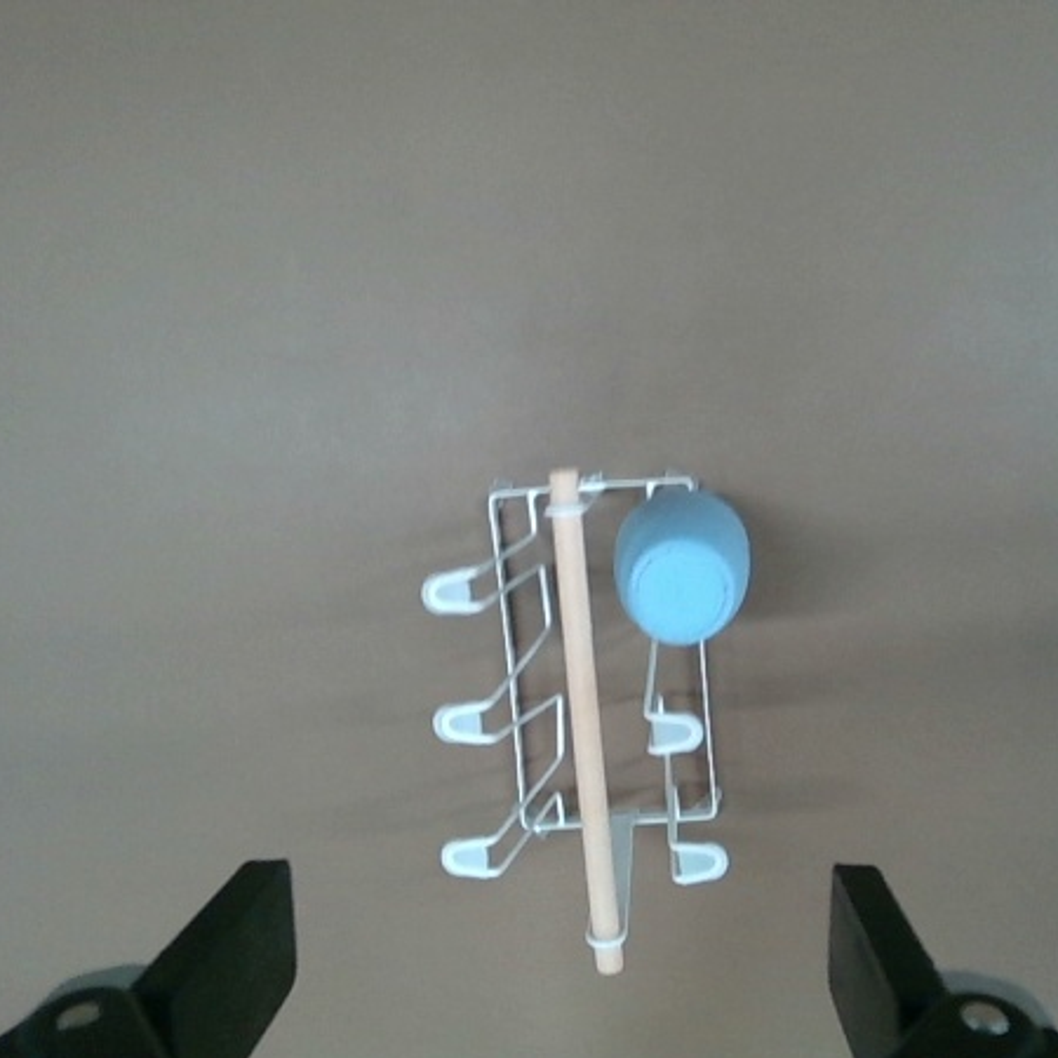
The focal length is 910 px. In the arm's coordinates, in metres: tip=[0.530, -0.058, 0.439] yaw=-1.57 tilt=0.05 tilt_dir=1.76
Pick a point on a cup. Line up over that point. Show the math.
Cup: pixel (682, 565)
Spot straight below the gripper: (638, 602)
Error right in the image ≈ 0.027 m
Error up in the image ≈ 0.039 m
Image right, in the arm's axes = (cos(yaw), sin(yaw)) = (cos(-1.57), sin(-1.57)) = (0.001, -1.000)
Image up, in the arm's axes = (-sin(yaw), cos(yaw)) = (1.000, 0.001)
Move = error right × image right + error up × image up = 0.027 × (0.001, -1.000) + 0.039 × (1.000, 0.001) = (0.039, -0.027) m
Target = tip + move = (0.530, -0.058) + (0.039, -0.027) = (0.569, -0.085) m
Distance to move = √(0.039² + (-0.027)²) = 0.047 m
Lined up to begin with (within 0.02 m)? 0.047 ≥ 0.02, so no
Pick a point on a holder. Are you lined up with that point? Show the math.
Holder: pixel (577, 706)
Spot straight below the gripper: (638, 602)
Error right in the image ≈ -0.024 m
Error up in the image ≈ -0.027 m
Image right, in the arm's axes = (cos(yaw), sin(yaw)) = (cos(-1.57), sin(-1.57)) = (0.001, -1.000)
Image up, in the arm's axes = (-sin(yaw), cos(yaw)) = (1.000, 0.001)
Move = error right × image right + error up × image up = -0.024 × (0.001, -1.000) + (-0.027) × (1.000, 0.001) = (-0.027, 0.024) m
Target = tip + move = (0.530, -0.058) + (-0.027, 0.024) = (0.503, -0.034) m
Distance to move = √((-0.027)² + 0.024²) = 0.036 m
Lined up (within 0.02 m)? 0.036 ≥ 0.02, so no
